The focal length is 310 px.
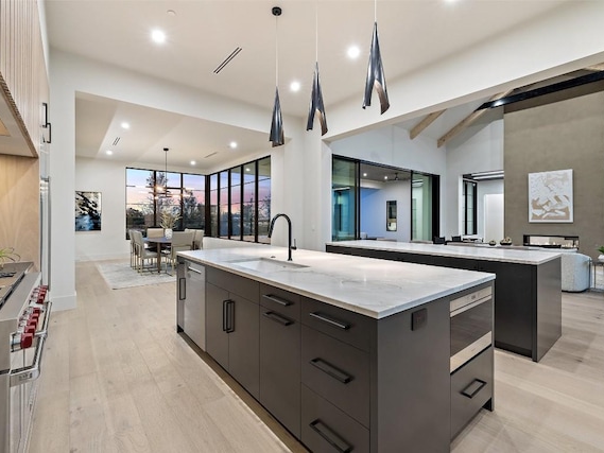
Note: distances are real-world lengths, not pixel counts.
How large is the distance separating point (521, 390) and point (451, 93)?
11.3 ft

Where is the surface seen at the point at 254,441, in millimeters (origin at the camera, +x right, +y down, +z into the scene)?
(-260, 1169, 1672)

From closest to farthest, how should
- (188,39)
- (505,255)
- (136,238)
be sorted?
(505,255)
(188,39)
(136,238)

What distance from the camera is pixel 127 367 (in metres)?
2.52

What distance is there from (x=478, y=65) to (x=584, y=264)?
372 cm

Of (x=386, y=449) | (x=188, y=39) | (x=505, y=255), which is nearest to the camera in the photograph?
(x=386, y=449)

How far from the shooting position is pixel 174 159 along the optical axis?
9.11 metres

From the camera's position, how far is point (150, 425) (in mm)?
1810

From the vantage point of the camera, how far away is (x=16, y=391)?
1.23 meters

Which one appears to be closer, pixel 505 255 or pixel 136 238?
pixel 505 255

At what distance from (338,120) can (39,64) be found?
4.26 meters

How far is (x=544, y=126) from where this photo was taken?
308 inches

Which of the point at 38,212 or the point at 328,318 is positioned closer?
the point at 328,318

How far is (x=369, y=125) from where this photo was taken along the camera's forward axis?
16.9 ft

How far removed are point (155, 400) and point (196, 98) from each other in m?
4.49

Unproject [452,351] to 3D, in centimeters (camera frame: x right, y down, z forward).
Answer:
(76, 63, 155)

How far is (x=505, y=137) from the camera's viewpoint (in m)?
8.53

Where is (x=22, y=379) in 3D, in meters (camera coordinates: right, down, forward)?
(-1.02, 0.56, 1.12)

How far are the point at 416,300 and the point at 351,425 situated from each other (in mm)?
579

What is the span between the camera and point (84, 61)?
4040 millimetres

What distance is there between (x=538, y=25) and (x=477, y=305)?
130 inches

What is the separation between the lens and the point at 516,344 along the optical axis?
9.06ft
